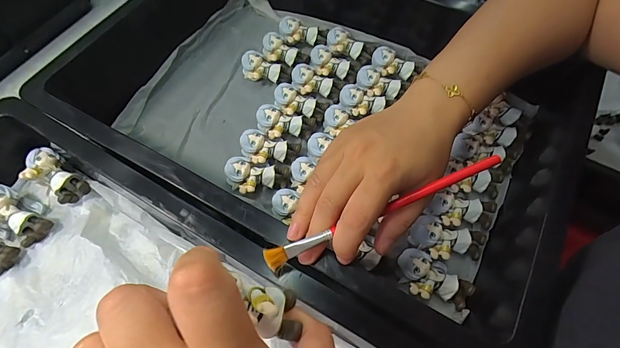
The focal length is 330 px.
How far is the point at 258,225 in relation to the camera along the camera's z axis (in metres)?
0.236

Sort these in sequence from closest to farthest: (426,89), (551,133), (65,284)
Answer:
(426,89) → (65,284) → (551,133)

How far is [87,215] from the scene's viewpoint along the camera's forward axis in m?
0.293

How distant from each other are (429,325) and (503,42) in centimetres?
20.6

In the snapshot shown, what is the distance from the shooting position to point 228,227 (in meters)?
0.235

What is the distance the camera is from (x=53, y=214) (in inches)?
12.19

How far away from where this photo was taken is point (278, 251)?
0.206 meters

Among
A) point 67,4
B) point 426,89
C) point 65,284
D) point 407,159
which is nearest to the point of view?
point 407,159

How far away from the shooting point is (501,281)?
28.6cm

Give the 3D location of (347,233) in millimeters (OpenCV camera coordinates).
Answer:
(22, 35, 195)

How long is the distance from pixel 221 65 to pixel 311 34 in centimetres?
11.9

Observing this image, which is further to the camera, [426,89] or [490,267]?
[490,267]

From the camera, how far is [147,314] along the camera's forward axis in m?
0.111

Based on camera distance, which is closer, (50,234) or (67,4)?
(50,234)

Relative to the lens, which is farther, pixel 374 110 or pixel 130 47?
pixel 130 47

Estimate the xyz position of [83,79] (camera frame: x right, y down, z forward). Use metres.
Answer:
(-0.291, -0.121, 0.427)

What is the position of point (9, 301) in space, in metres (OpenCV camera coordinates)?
(-0.235, 0.100, 0.261)

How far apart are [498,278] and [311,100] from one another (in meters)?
0.248

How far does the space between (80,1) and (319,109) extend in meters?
0.342

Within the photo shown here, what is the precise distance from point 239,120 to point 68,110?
0.157 metres

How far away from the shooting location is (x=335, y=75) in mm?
402

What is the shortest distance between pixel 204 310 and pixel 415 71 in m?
0.368

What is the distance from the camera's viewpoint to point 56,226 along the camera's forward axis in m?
0.302
